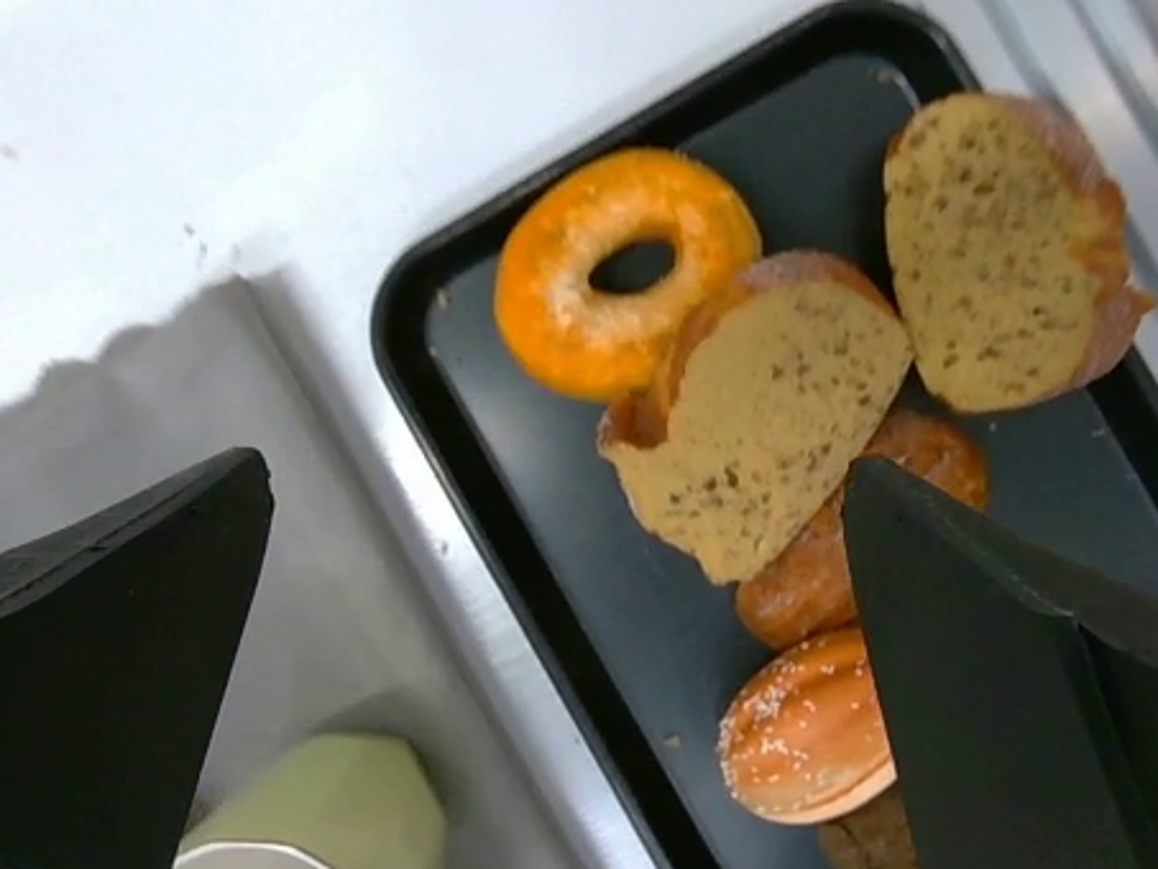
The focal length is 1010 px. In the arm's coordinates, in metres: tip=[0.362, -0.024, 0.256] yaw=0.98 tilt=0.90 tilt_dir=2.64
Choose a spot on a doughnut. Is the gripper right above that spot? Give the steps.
Doughnut: pixel (594, 343)
Spot straight below the gripper: (641, 418)
Error right in the picture: about -0.017 m
Error up in the picture: about 0.026 m
Picture right, in the arm's axes = (cos(yaw), sin(yaw)) = (cos(0.98), sin(0.98)) = (0.557, 0.830)
Picture up, in the arm's axes = (-sin(yaw), cos(yaw)) = (-0.830, 0.557)
Move = error right * picture right + error up * picture up = -0.017 * (0.557, 0.830) + 0.026 * (-0.830, 0.557) = (-0.031, 0.000) m
Goal = tip + move = (0.362, -0.024) + (-0.031, 0.000) = (0.331, -0.024) m
Length of the move = sqrt((-0.031)^2 + 0.000^2) = 0.031 m
Lined up (within 0.02 m)? 0.031 >= 0.02, so no
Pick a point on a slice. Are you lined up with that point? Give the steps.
Slice: pixel (1018, 302)
Spot straight below the gripper: (641, 418)
Error right in the picture: about 0.128 m
Error up in the picture: about 0.039 m
Picture right, in the arm's axes = (cos(yaw), sin(yaw)) = (cos(0.98), sin(0.98)) = (0.557, 0.830)
Picture up, in the arm's axes = (-sin(yaw), cos(yaw)) = (-0.830, 0.557)
Move = error right * picture right + error up * picture up = 0.128 * (0.557, 0.830) + 0.039 * (-0.830, 0.557) = (0.039, 0.128) m
Goal = tip + move = (0.362, -0.024) + (0.039, 0.128) = (0.401, 0.104) m
Length of the move = sqrt(0.039^2 + 0.128^2) = 0.134 m
Lined up (within 0.02 m)? 0.134 >= 0.02, so no
